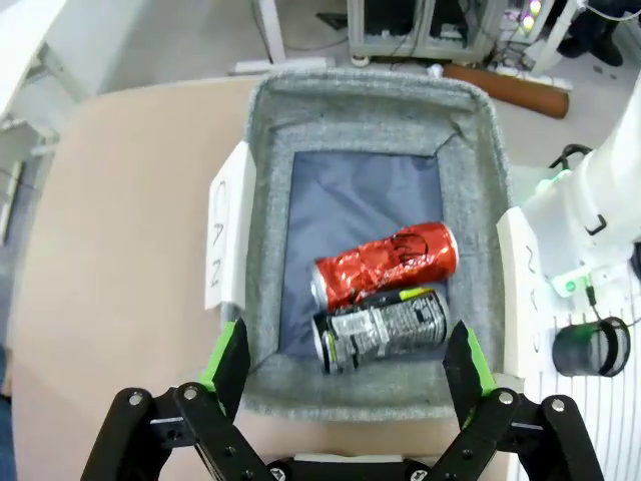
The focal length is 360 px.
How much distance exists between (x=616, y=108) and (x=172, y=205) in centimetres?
193.0

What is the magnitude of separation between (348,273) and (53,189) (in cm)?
45.7

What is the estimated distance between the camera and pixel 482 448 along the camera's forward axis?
0.08 metres

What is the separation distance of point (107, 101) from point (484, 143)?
547mm

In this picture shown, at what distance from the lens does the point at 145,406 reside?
3.61 inches

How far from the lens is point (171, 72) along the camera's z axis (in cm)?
145.7

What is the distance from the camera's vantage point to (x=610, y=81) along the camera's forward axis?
1307mm

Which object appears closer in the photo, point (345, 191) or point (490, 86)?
point (345, 191)

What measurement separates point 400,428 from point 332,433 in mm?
64

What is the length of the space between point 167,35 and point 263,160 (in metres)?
1.84

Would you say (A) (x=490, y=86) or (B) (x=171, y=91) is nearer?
(B) (x=171, y=91)

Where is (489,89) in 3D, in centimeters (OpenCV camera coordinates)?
(65.2, -68.5, 125.3)

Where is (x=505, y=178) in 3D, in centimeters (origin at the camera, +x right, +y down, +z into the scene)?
(15.4, -7.0, 28.3)

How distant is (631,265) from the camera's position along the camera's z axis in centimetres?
47.9

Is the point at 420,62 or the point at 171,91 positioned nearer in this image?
the point at 171,91

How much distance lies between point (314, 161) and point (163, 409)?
0.32 meters

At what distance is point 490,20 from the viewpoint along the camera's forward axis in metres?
1.08

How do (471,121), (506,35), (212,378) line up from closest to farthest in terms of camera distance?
(212,378), (471,121), (506,35)

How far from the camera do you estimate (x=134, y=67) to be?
1512mm

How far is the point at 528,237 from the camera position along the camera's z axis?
0.27m

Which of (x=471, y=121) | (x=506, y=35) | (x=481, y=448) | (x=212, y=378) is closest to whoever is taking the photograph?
(x=481, y=448)

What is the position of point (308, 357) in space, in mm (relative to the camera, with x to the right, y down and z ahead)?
(-17, 86, 308)

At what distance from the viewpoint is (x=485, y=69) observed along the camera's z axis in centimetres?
128.0
